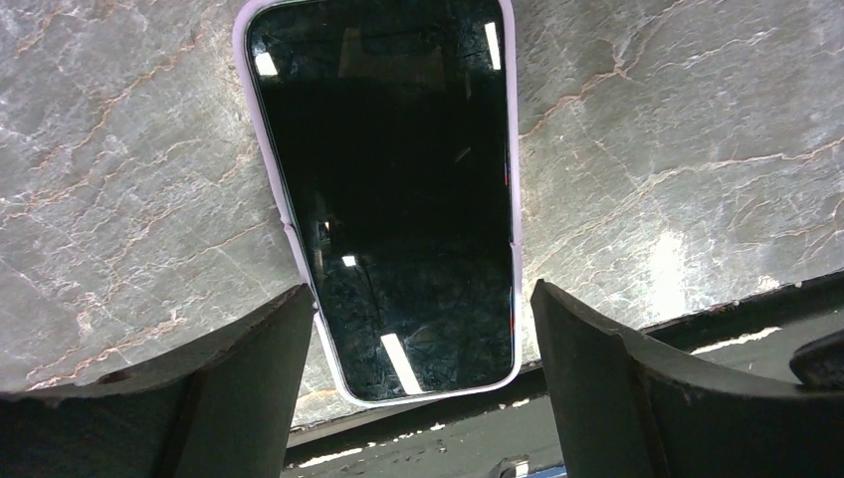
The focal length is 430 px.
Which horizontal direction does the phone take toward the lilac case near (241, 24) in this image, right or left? Left
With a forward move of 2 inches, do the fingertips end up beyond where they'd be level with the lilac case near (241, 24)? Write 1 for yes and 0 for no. 1
